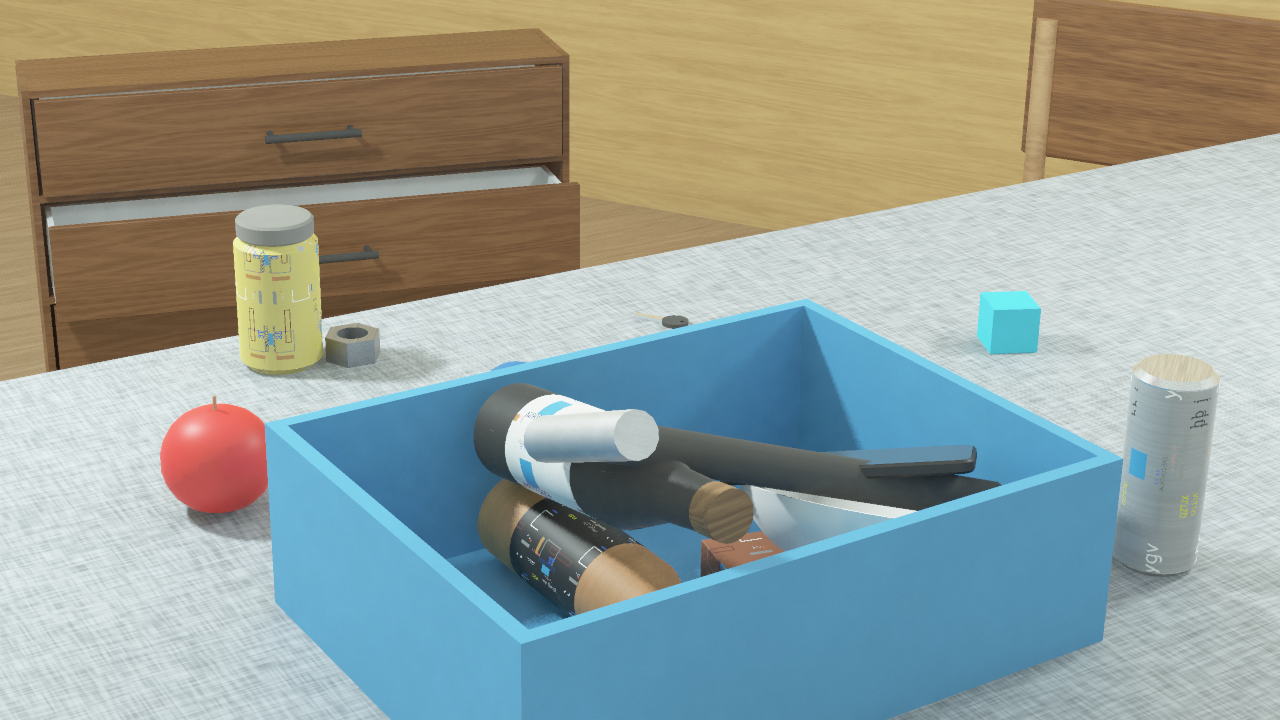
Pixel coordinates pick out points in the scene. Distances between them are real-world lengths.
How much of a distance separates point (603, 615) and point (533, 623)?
9.15 inches

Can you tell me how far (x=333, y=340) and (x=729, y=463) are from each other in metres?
0.540

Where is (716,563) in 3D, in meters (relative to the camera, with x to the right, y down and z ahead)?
(0.046, 0.124, 1.281)

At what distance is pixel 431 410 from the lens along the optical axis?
129.0 centimetres

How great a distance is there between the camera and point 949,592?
3.829 ft

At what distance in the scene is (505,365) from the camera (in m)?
1.497

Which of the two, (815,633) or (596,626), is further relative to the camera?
(815,633)

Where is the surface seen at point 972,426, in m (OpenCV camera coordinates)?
(0.206, 0.041, 1.305)

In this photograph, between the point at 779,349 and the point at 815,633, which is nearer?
the point at 815,633

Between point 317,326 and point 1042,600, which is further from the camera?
point 317,326

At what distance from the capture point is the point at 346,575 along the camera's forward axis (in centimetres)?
117.9

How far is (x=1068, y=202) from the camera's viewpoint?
2.030 metres

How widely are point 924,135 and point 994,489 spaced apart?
3.135 metres

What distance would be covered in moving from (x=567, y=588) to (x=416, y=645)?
0.137 metres

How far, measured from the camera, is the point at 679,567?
1.329 m

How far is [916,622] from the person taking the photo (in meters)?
1.160

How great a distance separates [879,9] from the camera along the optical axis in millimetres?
4193

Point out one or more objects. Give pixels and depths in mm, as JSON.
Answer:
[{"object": "key", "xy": [666, 320], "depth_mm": 1719}, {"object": "can", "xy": [1165, 464], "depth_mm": 1299}]
